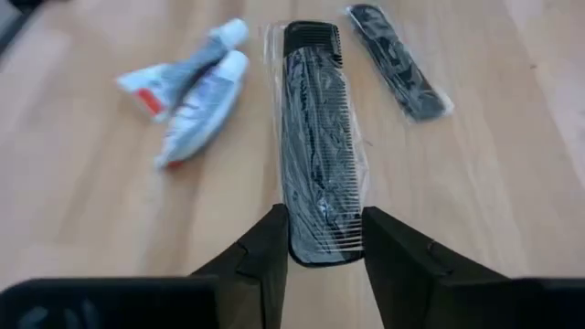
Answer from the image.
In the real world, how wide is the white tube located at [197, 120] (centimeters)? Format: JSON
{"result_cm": 2.8}

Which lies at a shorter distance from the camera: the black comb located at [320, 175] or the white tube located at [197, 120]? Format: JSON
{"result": "black comb"}

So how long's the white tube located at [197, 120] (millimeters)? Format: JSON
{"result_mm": 91}

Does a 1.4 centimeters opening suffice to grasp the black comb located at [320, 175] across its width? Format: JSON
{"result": false}

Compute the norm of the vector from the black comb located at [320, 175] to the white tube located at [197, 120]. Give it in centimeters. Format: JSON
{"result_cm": 9.6}

